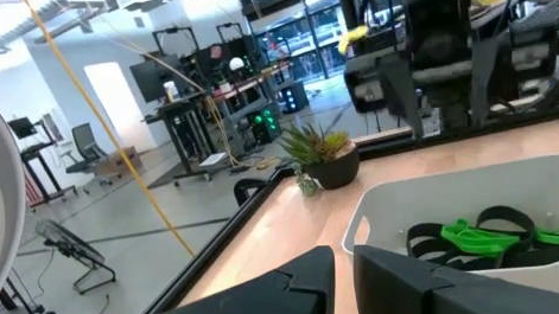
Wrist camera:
[request] The bin located at (475,209) — how far ahead of the fingertips along the approach axis? Roughly is fine.
[reply] 26 cm along the approach axis.
[request] Work out how far left or right the bin located at (475,209) is from the claw. Roughly is fine.
[reply] 16 cm to the right to line up with the bin located at (475,209).
